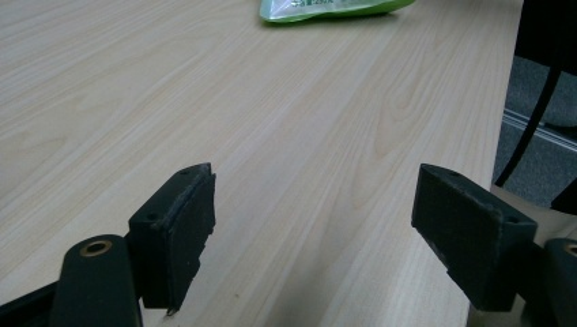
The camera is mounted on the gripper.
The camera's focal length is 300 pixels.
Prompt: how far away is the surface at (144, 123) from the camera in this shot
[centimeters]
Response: In this image, the depth of the surface at (144, 123) is roughly 18.7cm.

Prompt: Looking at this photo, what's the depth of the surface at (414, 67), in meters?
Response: In this image, the depth of the surface at (414, 67) is roughly 0.247m.

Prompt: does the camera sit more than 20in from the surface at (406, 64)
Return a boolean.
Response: False

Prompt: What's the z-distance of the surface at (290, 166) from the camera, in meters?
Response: Seen from the camera, the surface at (290, 166) lies at a depth of 0.176m.

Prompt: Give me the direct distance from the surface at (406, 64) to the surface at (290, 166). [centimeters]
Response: A string stretched from the surface at (406, 64) to the surface at (290, 166) would measure 14.9cm.

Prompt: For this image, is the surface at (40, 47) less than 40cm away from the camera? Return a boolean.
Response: True

